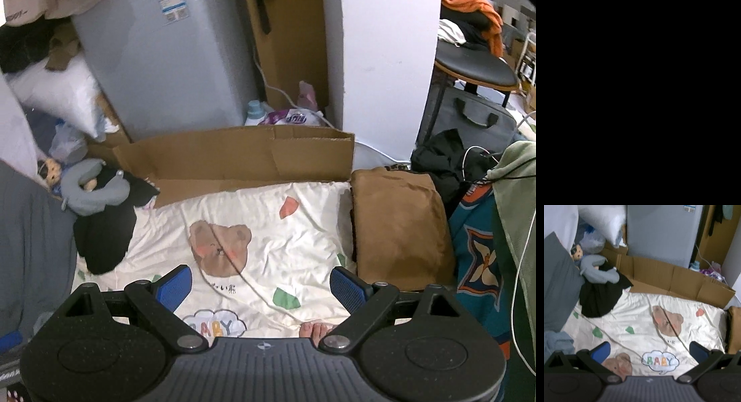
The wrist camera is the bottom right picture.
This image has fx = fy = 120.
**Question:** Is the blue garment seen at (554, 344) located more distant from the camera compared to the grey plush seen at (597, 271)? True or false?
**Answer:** False.

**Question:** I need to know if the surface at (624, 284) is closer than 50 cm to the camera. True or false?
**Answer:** False.

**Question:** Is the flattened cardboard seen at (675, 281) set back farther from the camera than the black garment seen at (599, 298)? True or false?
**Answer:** True.

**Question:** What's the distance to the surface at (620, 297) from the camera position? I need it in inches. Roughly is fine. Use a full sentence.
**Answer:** The z-distance from the camera to the surface at (620, 297) is 29 in.

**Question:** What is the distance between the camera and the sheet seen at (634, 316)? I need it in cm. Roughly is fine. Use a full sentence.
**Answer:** The sheet seen at (634, 316) has a depth from the camera of 68 cm.

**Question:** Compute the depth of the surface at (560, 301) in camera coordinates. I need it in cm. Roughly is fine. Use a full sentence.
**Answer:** The camera is separated from the surface at (560, 301) by 56 cm.

